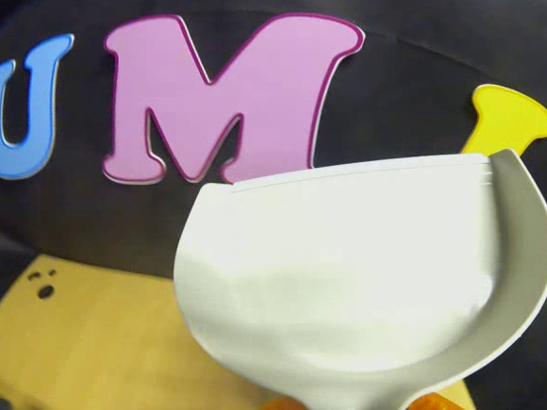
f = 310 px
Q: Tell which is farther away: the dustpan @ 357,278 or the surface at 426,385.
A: The dustpan @ 357,278
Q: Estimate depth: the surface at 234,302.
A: About 16.9 centimeters
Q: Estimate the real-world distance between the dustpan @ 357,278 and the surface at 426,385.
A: About 7.7 centimeters
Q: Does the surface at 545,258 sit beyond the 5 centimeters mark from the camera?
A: Yes
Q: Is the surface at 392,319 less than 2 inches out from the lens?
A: No
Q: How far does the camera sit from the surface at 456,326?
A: About 11.6 centimeters
